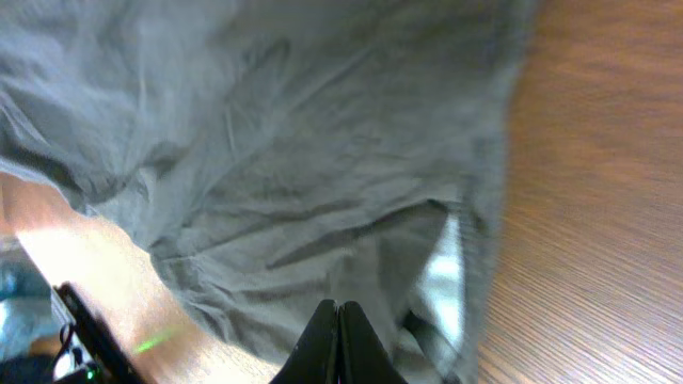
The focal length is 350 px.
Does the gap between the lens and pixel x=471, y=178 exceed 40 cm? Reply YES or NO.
NO.
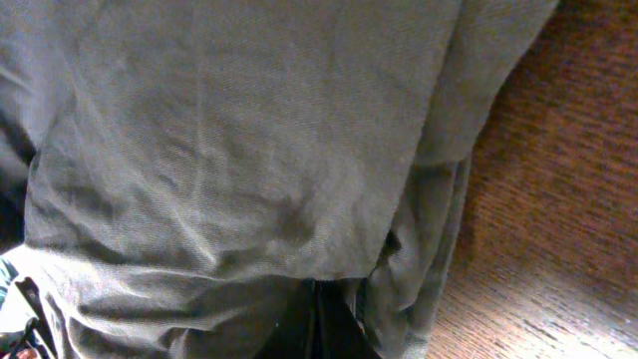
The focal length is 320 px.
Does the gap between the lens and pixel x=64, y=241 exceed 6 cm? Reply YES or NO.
YES.
